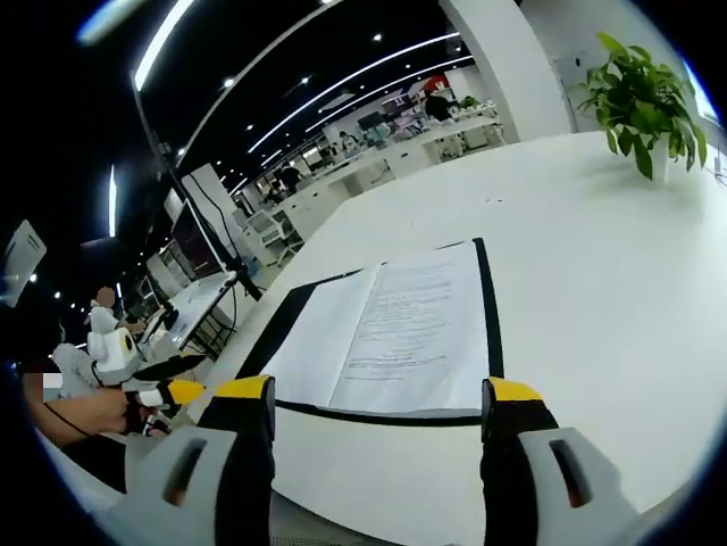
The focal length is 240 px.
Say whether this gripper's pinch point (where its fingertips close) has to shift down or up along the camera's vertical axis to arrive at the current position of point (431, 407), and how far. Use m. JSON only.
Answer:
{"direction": "down", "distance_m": 0.065}

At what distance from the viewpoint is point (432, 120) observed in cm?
264.1

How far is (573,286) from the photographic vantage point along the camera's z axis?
0.746 feet

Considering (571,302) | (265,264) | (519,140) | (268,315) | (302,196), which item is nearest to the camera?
(571,302)

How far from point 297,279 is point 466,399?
1.910ft

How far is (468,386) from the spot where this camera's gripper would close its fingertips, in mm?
128

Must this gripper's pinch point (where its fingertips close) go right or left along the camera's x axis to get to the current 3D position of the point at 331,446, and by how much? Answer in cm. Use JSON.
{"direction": "left", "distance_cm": 5.2}

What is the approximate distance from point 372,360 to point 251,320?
0.464 metres

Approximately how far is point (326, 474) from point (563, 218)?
0.527 meters

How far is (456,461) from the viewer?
0.159 metres

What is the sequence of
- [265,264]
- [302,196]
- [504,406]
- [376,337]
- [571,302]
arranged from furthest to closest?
[265,264], [302,196], [376,337], [571,302], [504,406]

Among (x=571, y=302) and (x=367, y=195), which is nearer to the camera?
(x=571, y=302)

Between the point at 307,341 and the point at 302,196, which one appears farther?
the point at 302,196

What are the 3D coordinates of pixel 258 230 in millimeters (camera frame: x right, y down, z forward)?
(-1673, -696, 3193)

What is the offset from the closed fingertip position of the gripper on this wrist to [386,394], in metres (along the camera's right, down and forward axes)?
(0.012, 0.067, 0.118)

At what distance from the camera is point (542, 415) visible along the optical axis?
0.088 metres

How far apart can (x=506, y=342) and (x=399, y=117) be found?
5.254 m

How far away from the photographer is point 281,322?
516 mm

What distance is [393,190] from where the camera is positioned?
3.094 ft

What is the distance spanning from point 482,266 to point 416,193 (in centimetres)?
50.6

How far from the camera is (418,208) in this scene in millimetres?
654

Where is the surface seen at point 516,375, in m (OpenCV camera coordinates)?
(0.145, 0.099, 0.195)

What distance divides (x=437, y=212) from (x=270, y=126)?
5.550 meters

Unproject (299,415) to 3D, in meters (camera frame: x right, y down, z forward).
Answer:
(-0.101, 0.191, 0.282)

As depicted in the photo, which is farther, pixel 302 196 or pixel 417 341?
pixel 302 196

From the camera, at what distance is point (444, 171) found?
86.2 cm

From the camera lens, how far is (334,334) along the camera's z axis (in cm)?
38.1
